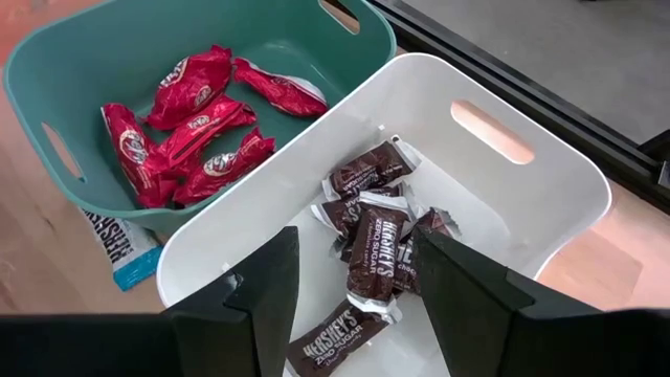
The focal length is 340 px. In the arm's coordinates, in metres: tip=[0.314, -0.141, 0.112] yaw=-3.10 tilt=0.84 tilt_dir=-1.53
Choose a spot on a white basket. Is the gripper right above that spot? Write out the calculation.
White basket: at (544, 179)
Where the gripper would land: (351, 296)
Error right in the picture ≈ 0.111 m
Error up in the picture ≈ 0.060 m
Picture right, in the arm's axes = (cos(yaw), sin(yaw)) = (cos(-3.10), sin(-3.10)) = (-0.999, -0.042)
Picture up, in the arm's axes = (-sin(yaw), cos(yaw)) = (0.042, -0.999)
Move = error right × picture right + error up × picture up = 0.111 × (-0.999, -0.042) + 0.060 × (0.042, -0.999) = (-0.108, -0.065) m
New position = tip + move = (0.314, -0.141) + (-0.108, -0.065) = (0.206, -0.206) m
Distance to move = √((-0.108)² + (-0.065)²) = 0.126 m
Lined up (within 0.02 m)? 0.126 ≥ 0.02, so no
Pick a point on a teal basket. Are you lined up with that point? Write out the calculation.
Teal basket: at (63, 63)
Where the gripper would land: (351, 296)
Error right in the picture ≈ -0.181 m
Error up in the picture ≈ 0.132 m
Picture right, in the arm's axes = (cos(yaw), sin(yaw)) = (cos(-3.10), sin(-3.10)) = (-0.999, -0.042)
Picture up, in the arm's axes = (-sin(yaw), cos(yaw)) = (0.042, -0.999)
Move = error right × picture right + error up × picture up = -0.181 × (-0.999, -0.042) + 0.132 × (0.042, -0.999) = (0.186, -0.124) m
New position = tip + move = (0.314, -0.141) + (0.186, -0.124) = (0.500, -0.265) m
Distance to move = √(0.186² + (-0.124)²) = 0.224 m
Lined up (within 0.02 m)? 0.224 ≥ 0.02, so no
